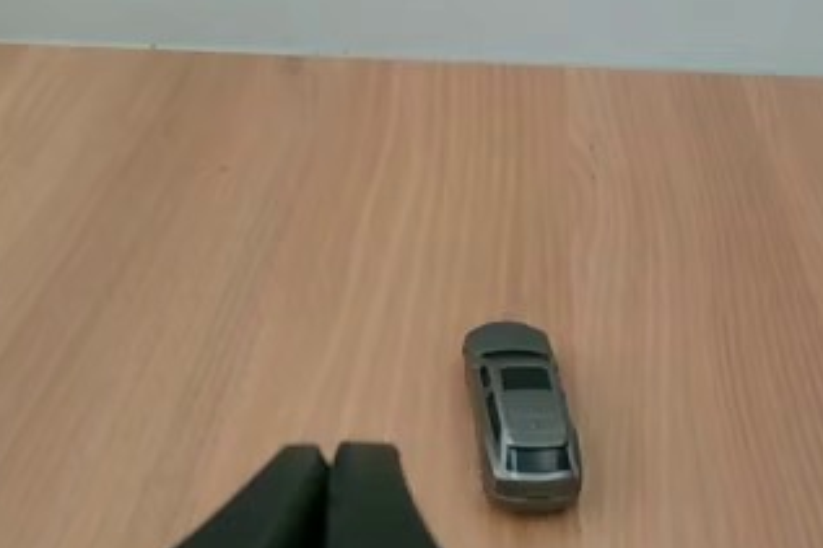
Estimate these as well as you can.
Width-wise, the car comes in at 1 inch.
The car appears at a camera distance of 11 inches.
